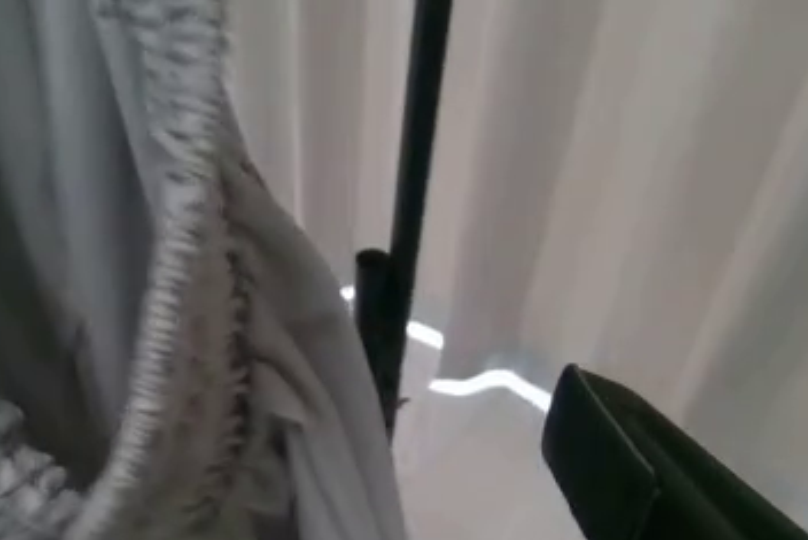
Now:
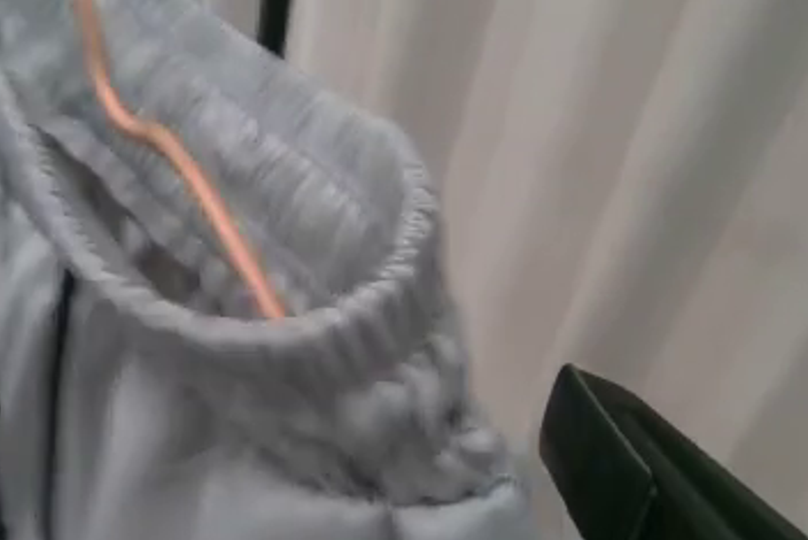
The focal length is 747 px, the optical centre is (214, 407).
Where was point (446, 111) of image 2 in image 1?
out of view
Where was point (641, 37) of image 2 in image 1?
out of view
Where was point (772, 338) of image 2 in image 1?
out of view
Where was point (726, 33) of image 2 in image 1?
out of view
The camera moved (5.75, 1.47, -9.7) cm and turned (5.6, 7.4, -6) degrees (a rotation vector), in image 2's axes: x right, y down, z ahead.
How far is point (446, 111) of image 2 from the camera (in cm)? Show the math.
In image 1: out of view, so can't triangulate
Depth ≈ 106.6 cm
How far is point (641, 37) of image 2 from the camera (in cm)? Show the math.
In image 1: out of view, so can't triangulate
Depth ≈ 83.1 cm
